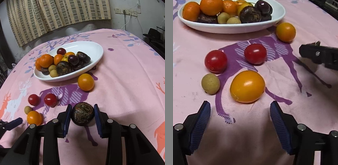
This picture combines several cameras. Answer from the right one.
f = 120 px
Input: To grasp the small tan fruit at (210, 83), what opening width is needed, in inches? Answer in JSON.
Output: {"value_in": 0.9}
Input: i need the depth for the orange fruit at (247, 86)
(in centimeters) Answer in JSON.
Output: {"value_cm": 12.3}
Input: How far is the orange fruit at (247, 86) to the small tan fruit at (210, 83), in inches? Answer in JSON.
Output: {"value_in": 1.7}
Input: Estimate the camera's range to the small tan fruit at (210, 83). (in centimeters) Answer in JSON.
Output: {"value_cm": 13.5}
